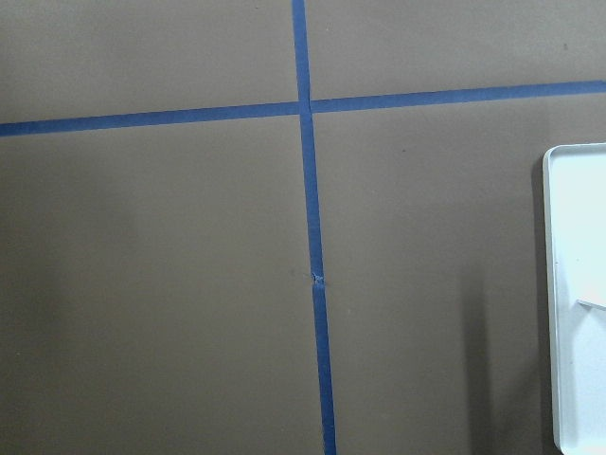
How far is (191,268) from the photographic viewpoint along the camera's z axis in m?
0.340

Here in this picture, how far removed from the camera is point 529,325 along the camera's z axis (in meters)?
0.344

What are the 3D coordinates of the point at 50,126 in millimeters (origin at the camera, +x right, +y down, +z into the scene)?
(-194, -79, 337)

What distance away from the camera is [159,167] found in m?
0.338

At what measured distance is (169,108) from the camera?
0.337m

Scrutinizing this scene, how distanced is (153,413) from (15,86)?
0.273m

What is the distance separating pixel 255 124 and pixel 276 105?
0.071 feet

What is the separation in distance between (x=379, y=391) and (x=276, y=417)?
8.3 centimetres

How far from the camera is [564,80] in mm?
341

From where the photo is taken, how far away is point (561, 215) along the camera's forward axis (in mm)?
342

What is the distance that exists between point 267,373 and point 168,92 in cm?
22.9

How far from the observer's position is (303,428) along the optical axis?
0.343m

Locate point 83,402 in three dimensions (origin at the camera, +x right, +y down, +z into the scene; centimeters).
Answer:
(-17.0, 13.4, 34.1)

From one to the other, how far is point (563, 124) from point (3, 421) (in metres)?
0.493

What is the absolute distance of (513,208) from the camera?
1.123 ft

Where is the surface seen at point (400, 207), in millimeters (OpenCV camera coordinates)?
(75, -18, 341)

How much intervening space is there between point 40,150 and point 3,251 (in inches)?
3.27

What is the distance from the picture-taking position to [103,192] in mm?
338
